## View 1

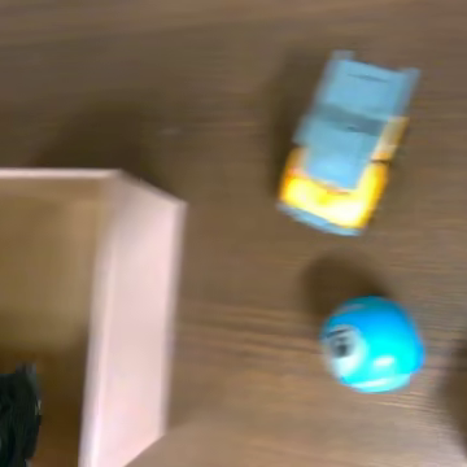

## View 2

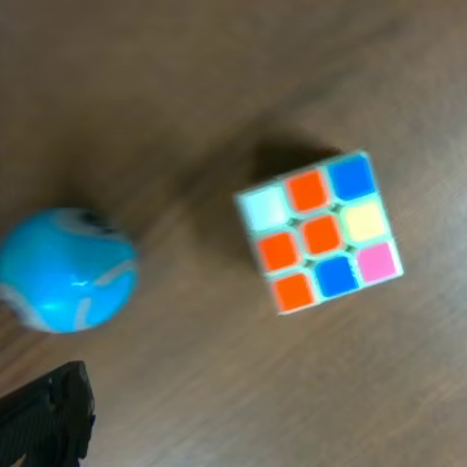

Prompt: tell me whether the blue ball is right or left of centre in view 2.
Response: left

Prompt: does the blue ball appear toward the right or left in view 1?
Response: right

